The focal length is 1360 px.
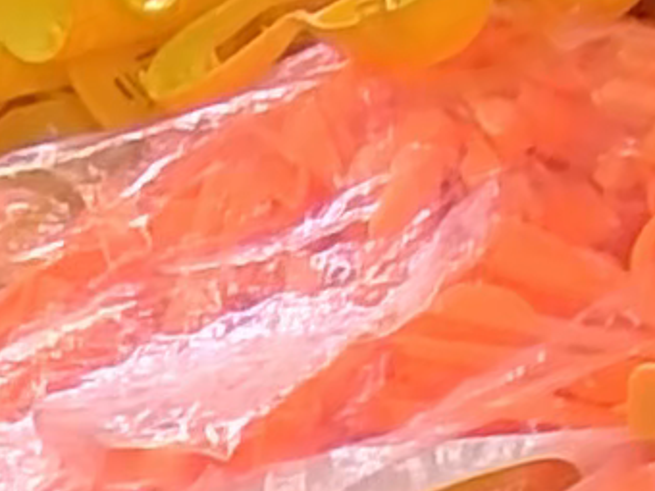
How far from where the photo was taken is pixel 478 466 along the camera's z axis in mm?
288

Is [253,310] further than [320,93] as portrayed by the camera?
No

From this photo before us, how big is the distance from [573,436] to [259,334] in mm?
76

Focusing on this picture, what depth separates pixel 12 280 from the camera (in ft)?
1.16

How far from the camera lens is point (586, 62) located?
1.223 feet

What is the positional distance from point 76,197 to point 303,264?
73 millimetres

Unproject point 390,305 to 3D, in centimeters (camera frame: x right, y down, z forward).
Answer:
(1.4, 1.3, 31.0)

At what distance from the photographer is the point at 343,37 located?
0.37m

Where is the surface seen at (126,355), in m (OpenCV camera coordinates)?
(-0.049, 0.027, 0.329)

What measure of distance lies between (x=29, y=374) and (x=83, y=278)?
0.102 feet

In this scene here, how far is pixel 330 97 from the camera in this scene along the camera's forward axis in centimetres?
37.4

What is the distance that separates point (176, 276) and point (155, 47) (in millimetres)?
128

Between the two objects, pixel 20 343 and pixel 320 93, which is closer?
pixel 20 343

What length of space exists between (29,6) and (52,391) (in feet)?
0.55

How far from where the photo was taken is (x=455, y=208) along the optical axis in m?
0.33

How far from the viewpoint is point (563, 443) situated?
0.29 meters

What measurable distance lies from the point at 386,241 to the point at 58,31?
16.3cm

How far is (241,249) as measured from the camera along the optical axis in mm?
345

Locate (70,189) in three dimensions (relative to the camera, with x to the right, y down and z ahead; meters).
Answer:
(-0.070, -0.015, 0.366)

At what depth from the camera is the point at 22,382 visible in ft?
1.08

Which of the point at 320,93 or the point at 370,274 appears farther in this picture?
the point at 320,93
